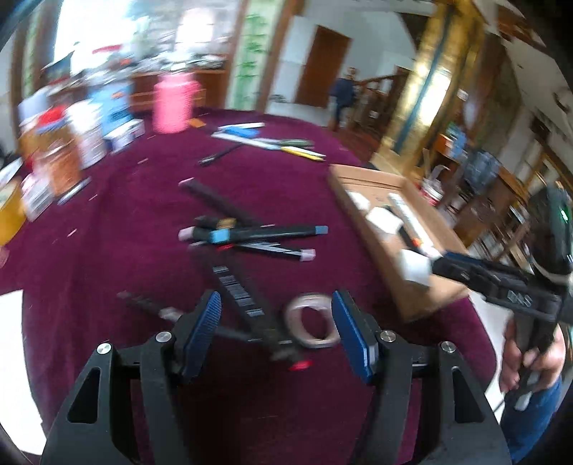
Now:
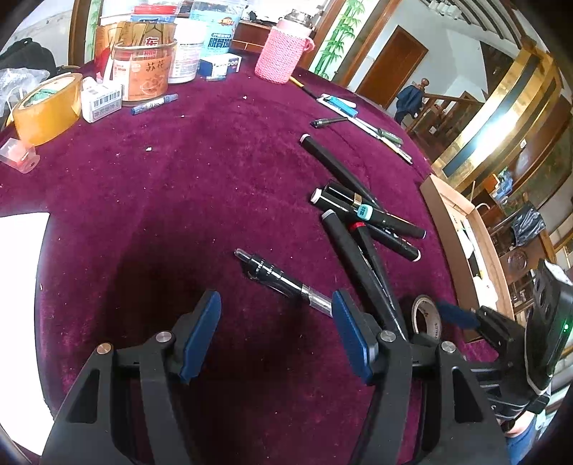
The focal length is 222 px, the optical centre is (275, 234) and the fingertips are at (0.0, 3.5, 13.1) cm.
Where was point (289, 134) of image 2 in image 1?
[175, 183]
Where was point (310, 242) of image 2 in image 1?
[183, 274]
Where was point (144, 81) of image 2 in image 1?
[62, 176]
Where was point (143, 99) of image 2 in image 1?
[67, 189]
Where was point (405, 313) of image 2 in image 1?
[282, 316]
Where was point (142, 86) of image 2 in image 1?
[62, 180]
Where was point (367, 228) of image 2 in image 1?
[235, 248]
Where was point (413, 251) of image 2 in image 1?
[295, 252]
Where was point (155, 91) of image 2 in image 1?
[72, 180]
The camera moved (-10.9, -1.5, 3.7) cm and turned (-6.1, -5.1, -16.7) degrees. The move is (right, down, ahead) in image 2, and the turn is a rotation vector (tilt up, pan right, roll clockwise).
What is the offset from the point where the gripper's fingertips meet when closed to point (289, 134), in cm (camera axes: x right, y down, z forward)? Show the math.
Match in image 1: (175, 183)
Lens distortion: too large to triangulate
Depth ≈ 26.8 cm
Right of the camera ≈ 1.8 cm
Down from the camera ≈ -13.2 cm
From the fingertips = (right, down, depth) - fingertips = (1.8, -13.2, 26.8) - (0.0, 3.5, 13.1) = (1.8, -16.7, 13.7) cm
Would closing now pinch that exact spot? no
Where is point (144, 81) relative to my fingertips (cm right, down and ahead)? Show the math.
Match in image 1: (62, 176)
Lens distortion: too large to triangulate
Depth ≈ 17.8 cm
Right of the camera ≈ -15.3 cm
Down from the camera ≈ -18.1 cm
From the fingertips = (right, down, depth) - fingertips = (-15.3, -18.1, 17.8) - (0.0, 3.5, 13.1) = (-15.3, -21.6, 4.7) cm
Would closing now pinch that exact spot? no
